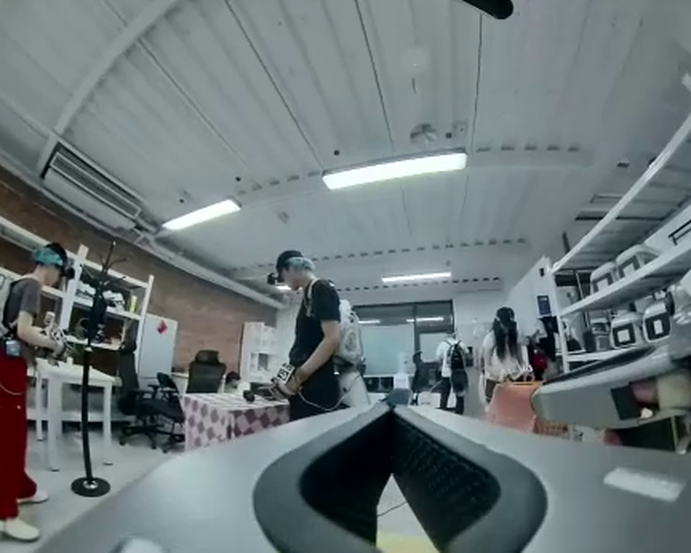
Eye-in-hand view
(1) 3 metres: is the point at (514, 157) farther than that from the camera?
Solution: No.
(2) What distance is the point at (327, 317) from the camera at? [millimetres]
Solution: About 1240 millimetres from the camera.
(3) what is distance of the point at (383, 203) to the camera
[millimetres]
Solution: The camera is 2814 millimetres from the point at (383, 203).
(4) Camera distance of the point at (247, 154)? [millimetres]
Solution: 2176 millimetres or so.
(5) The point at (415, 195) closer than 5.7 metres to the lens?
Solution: Yes.
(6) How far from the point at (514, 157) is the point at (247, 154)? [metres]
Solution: It comes to 2.507 metres.
